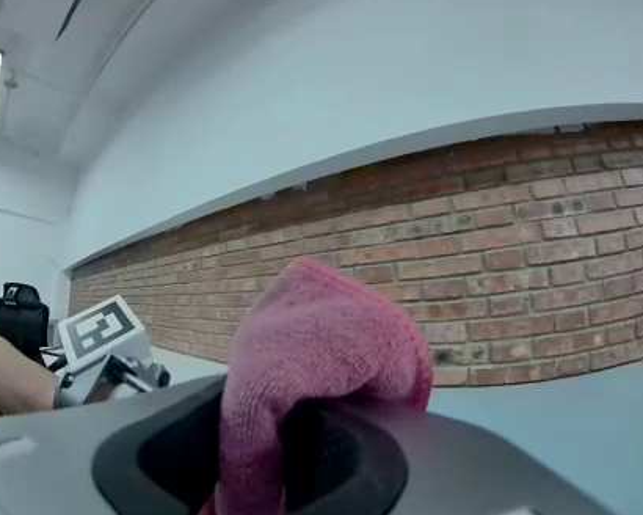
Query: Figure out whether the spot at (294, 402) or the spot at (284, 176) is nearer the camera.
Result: The spot at (294, 402)
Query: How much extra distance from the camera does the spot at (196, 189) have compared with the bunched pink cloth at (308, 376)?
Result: 33.6 inches
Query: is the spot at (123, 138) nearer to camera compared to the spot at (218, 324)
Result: No
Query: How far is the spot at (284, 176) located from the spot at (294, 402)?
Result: 30.7 inches
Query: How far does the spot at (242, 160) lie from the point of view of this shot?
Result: 33.2 inches
